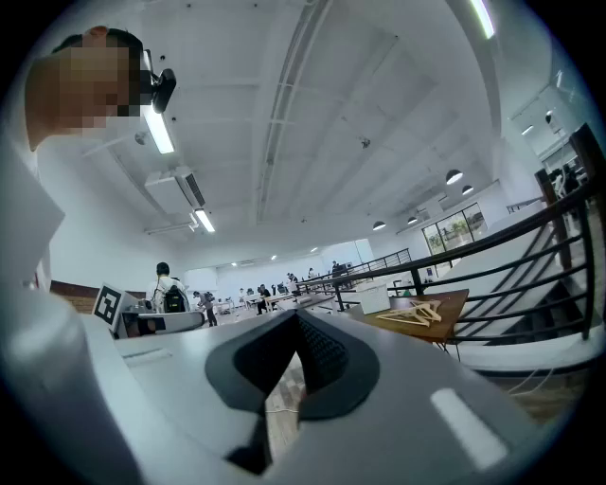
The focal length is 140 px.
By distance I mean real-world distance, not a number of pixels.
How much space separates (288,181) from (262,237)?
2332mm

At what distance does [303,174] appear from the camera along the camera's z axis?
360.3 centimetres

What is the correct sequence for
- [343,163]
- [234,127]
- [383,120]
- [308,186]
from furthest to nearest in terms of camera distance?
[308,186] → [343,163] → [383,120] → [234,127]

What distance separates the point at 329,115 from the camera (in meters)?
2.10

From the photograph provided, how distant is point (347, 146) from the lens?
2922 mm

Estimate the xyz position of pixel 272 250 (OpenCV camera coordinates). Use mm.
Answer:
(-972, 389, 5190)

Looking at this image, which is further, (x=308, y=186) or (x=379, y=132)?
(x=308, y=186)

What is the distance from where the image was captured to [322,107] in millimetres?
1939

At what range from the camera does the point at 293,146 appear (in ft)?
8.71

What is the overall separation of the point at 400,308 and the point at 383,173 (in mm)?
4668

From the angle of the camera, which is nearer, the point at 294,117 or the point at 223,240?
the point at 294,117

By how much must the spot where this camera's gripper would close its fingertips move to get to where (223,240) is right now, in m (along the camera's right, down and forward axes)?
(-2.639, -0.045, 4.650)

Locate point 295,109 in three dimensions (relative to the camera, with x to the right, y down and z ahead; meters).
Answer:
(-0.048, -2.163, 1.900)

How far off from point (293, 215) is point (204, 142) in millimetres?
4014

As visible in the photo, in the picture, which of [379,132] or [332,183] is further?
[332,183]

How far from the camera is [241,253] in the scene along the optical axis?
191.19 inches

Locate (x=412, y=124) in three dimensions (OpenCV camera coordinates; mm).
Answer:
(2679, -2724, 2306)

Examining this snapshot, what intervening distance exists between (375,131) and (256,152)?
264.4cm

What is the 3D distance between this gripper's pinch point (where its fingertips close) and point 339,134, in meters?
3.45

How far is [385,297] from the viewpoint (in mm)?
996

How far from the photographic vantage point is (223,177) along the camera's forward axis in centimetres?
276.1

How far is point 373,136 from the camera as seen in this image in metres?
2.70

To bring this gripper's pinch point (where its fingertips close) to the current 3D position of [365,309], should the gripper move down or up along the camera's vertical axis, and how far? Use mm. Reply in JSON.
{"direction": "down", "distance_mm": 515}

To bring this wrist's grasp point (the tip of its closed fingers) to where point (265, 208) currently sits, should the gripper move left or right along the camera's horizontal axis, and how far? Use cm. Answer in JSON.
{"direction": "left", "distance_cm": 102.0}

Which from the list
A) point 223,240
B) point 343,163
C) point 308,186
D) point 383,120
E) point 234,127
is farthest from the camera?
point 223,240

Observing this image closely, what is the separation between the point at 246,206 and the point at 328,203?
2994 mm

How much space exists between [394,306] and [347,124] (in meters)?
3.16
